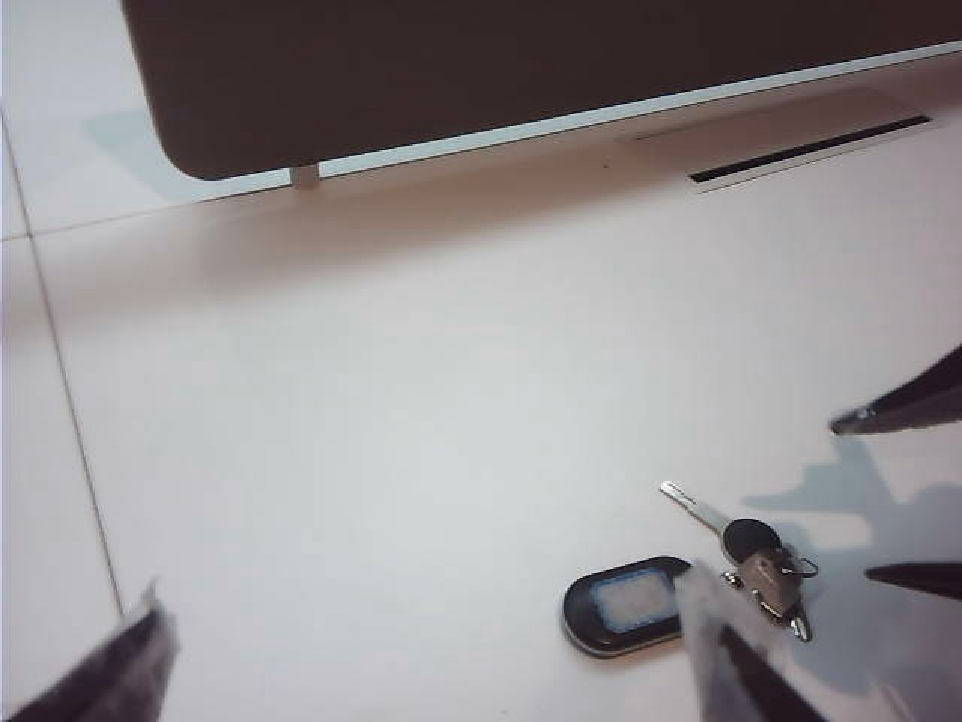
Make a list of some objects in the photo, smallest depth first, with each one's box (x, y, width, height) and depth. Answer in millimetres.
- black oval device: [562, 557, 128, 100]; 303 mm
- bunch of keys: [660, 481, 158, 161]; 322 mm
- dark brown panel: [123, 0, 839, 179]; 478 mm

